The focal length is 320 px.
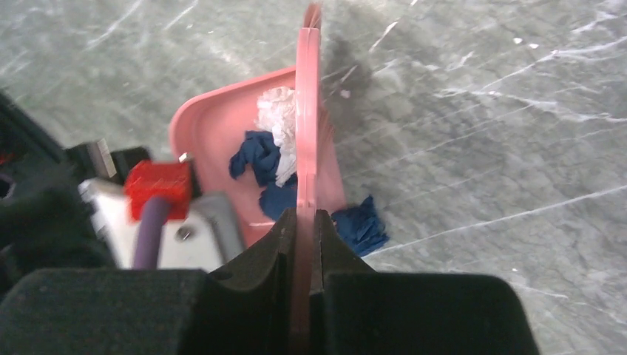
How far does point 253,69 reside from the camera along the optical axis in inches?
10.40

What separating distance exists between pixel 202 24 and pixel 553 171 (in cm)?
29.5

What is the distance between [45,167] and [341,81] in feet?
1.118

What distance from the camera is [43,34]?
30.5 cm

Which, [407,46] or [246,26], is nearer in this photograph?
[407,46]

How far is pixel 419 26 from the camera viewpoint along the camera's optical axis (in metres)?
0.224

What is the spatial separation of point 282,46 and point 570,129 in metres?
0.218

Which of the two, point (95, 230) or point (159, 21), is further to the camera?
point (159, 21)

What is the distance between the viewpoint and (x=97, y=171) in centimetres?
15.3

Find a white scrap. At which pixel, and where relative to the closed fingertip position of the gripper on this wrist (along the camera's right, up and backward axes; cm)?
[275, 111], offset (-3.0, 7.1, -11.0)

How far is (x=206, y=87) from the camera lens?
281mm

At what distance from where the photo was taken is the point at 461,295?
0.033m

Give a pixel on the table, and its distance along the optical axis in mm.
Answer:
[480,111], 232 mm

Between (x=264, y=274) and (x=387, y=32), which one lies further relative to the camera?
(x=387, y=32)

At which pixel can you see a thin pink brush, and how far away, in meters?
[308, 111], 0.137 meters

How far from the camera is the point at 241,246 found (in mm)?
138

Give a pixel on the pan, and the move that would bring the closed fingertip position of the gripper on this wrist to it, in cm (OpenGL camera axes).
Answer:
(207,126), offset (-9.1, 6.2, -12.8)

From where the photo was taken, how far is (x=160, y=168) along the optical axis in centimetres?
11.1

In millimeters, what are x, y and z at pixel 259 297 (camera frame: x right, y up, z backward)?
(-12, -23, -61)

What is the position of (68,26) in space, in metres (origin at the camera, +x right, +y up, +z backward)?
(-0.233, 0.139, -0.295)

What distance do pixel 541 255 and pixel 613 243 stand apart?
0.156 ft
